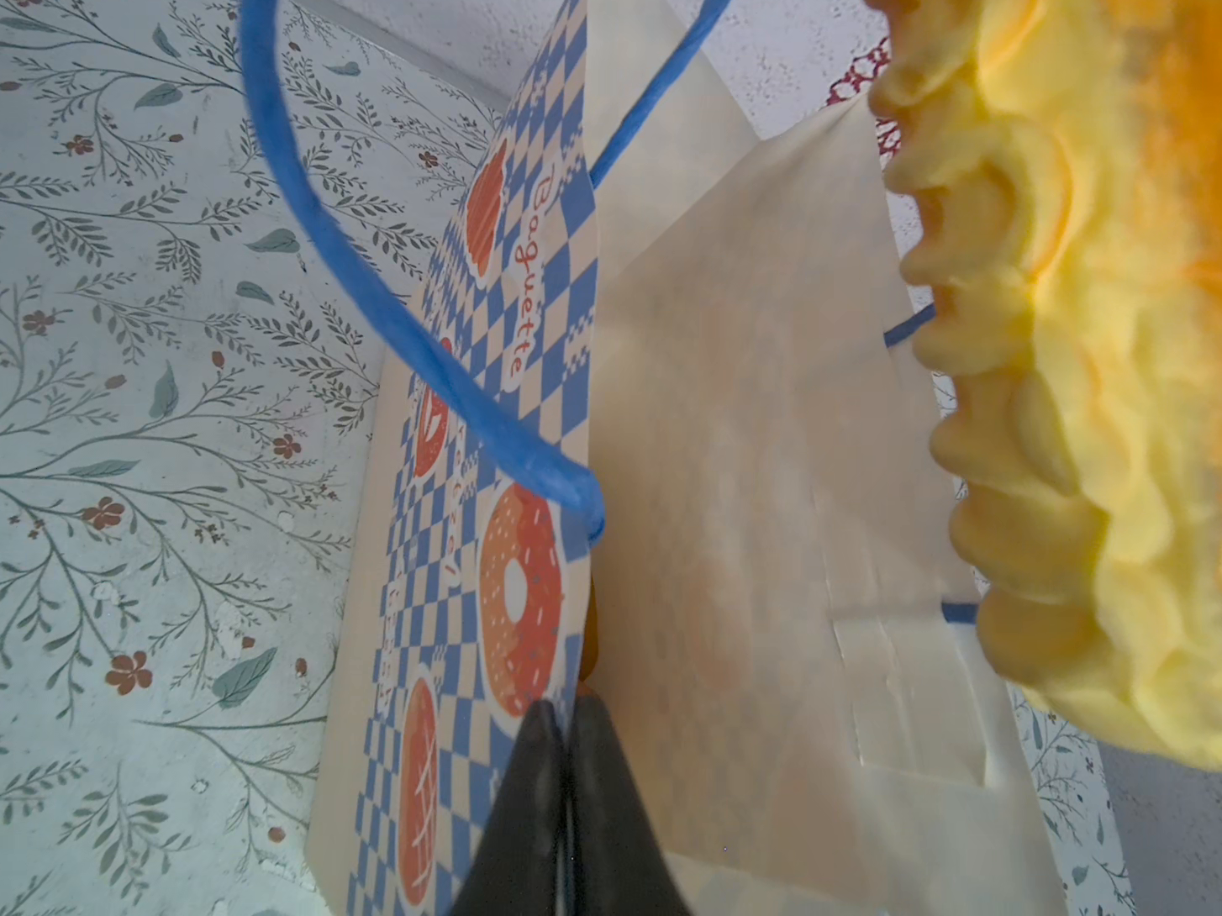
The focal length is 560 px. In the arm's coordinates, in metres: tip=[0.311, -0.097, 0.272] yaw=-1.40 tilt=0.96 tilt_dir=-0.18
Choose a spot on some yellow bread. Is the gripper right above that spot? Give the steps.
Yellow bread: at (1159, 161)
Spot straight below the gripper: (493, 718)
Gap right in the picture ≈ 0.048 m
Gap up in the picture ≈ 0.065 m
Picture right, in the arm's axes = (cos(yaw), sin(yaw)) = (cos(-1.40), sin(-1.40)) = (0.170, -0.985)
Picture up, in the arm's axes = (-sin(yaw), cos(yaw)) = (0.985, 0.170)
Move = gap right · picture right + gap up · picture up = 0.048 · (0.170, -0.985) + 0.065 · (0.985, 0.170) = (0.072, -0.036) m
Target = tip + move = (0.311, -0.097) + (0.072, -0.036) = (0.383, -0.133) m
Distance to move = √(0.072² + (-0.036)²) = 0.080 m
Lined up (within 0.02 m)? 0.080 ≥ 0.02, so no
